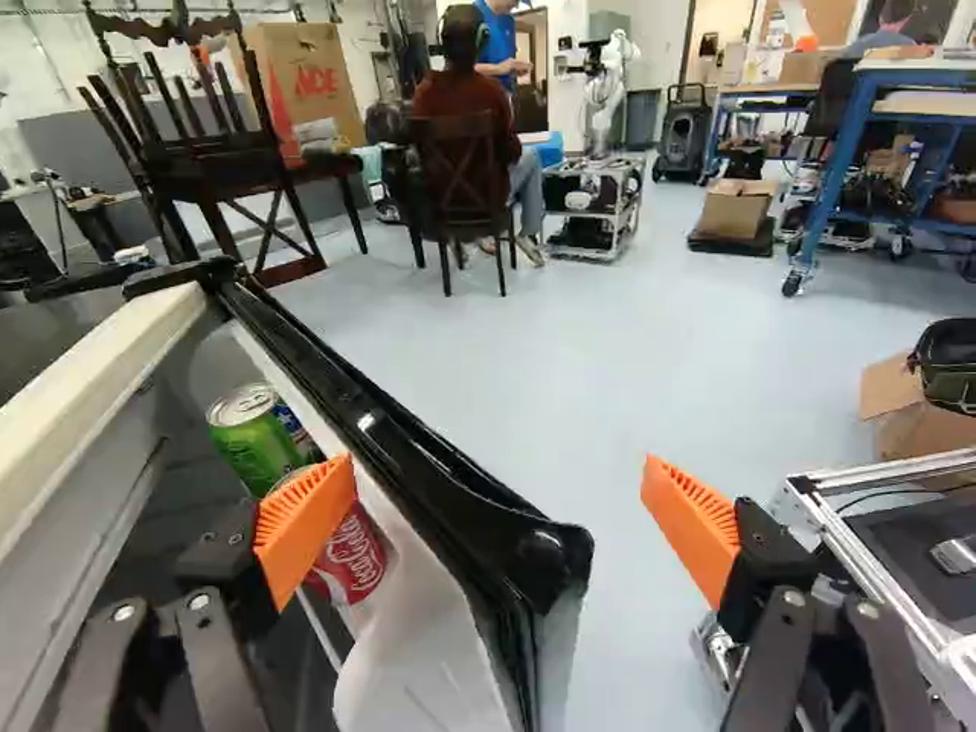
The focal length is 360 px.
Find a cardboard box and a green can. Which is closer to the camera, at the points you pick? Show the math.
Cardboard box: pixel (737, 205), depth ≈ 241.2 cm
Green can: pixel (249, 435), depth ≈ 27.4 cm
Depths: 27.4 < 241.2
Answer: green can
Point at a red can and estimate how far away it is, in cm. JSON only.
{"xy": [346, 571], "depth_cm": 24.5}
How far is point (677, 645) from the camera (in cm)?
73.8
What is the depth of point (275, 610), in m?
0.116
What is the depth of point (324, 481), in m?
0.151
